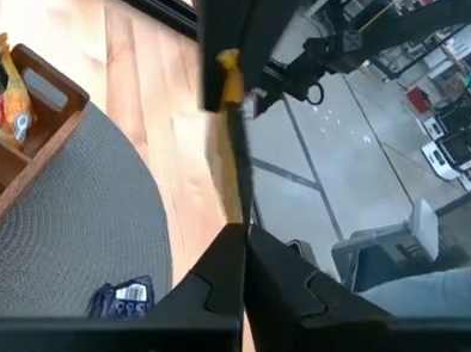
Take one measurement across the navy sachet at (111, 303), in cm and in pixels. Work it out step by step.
Actual size ≈ 5.3 cm
Edge pixels: (89, 308), (153, 294)
Size in the image = √((153 − 89)² + (308 − 294)²) = 66 px
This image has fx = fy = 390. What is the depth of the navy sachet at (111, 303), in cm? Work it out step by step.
Depth = focal length × actual size / size in the image = 390 × 5.3 / 66 = 31.3 cm
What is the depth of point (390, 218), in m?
3.103
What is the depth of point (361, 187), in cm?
305.5
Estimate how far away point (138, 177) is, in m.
0.405
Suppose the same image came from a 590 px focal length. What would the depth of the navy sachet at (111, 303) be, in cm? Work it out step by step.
Depth = focal length × actual size / size in the image = 590 × 5.3 / 66 = 47.4 cm
